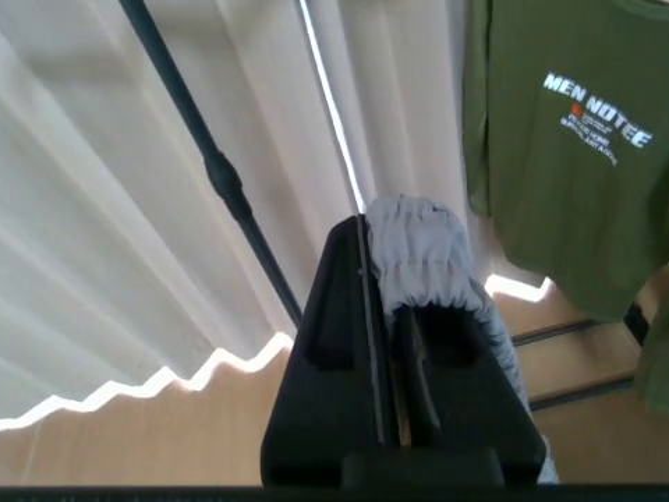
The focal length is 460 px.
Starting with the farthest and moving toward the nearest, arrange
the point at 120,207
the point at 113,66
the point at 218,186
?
the point at 120,207
the point at 113,66
the point at 218,186

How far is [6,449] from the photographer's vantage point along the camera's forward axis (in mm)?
1361

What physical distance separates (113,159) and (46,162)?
11.3cm

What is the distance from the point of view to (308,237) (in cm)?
103.2

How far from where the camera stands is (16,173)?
2.499ft

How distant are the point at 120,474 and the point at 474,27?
4.469 ft

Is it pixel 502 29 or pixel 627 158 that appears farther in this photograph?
pixel 502 29

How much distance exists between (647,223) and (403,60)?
17.02 inches

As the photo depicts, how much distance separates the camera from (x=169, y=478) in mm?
1197

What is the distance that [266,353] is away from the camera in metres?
1.329

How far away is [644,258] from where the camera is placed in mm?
610

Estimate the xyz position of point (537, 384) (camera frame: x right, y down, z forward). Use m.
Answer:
(0.500, 0.328, 1.102)

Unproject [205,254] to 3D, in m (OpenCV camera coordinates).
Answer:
(-0.281, 0.008, 0.994)

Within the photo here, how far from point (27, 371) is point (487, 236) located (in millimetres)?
1235

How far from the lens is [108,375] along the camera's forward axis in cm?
129.0

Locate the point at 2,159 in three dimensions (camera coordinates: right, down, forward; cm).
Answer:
(-54.1, -14.9, 73.8)

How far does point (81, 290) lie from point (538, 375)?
3.592ft

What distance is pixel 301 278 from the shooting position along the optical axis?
1102mm

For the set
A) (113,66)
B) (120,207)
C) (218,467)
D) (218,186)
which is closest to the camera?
(218,186)

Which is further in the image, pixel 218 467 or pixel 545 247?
pixel 218 467

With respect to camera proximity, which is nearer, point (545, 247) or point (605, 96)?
point (605, 96)

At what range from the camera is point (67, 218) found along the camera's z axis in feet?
2.809

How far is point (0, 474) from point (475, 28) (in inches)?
65.97
